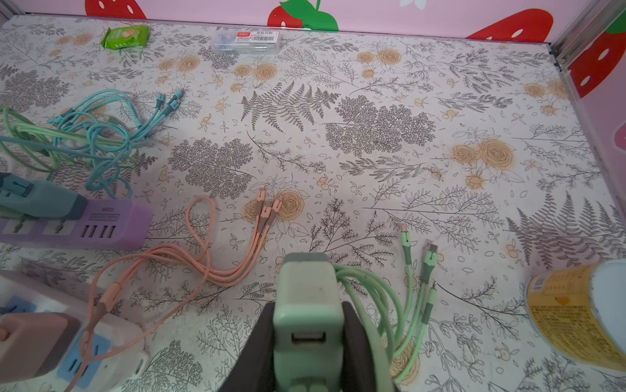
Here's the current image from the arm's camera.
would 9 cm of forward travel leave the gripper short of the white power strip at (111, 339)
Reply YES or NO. NO
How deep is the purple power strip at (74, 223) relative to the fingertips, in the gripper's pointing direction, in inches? 5.7 in or so.
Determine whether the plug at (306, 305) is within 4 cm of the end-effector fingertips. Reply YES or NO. YES
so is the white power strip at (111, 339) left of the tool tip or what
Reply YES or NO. YES
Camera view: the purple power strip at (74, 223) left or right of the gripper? Left, that's it.
